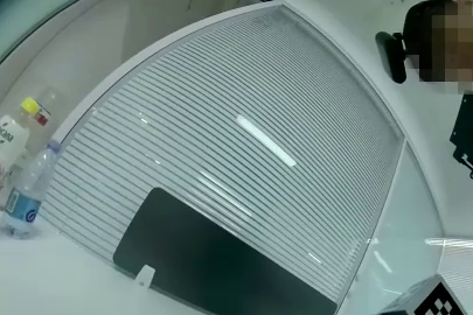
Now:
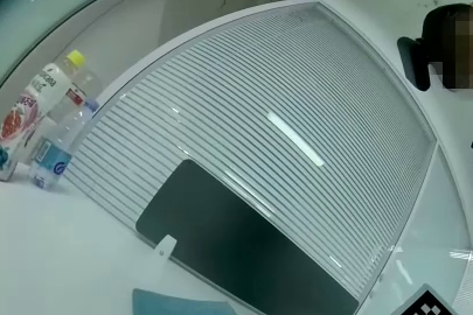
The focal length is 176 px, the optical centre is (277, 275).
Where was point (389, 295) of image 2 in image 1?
[369, 288]
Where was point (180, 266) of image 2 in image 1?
[161, 293]
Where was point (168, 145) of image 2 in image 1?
[135, 170]
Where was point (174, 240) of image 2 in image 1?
[153, 270]
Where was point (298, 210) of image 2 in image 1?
[270, 221]
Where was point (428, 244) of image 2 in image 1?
[402, 235]
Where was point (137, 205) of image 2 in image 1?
[112, 237]
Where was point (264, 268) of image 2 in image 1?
[243, 283]
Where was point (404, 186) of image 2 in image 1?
[375, 182]
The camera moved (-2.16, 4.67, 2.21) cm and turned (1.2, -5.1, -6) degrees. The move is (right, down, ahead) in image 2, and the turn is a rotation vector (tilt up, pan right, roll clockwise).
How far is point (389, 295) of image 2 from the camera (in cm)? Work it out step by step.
Match in image 1: (369, 288)
Lens distortion: too large to triangulate
Depth ~ 80.2 cm
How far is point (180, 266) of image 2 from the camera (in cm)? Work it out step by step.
Match in image 1: (161, 293)
Lens distortion: too large to triangulate
Depth ~ 43.2 cm
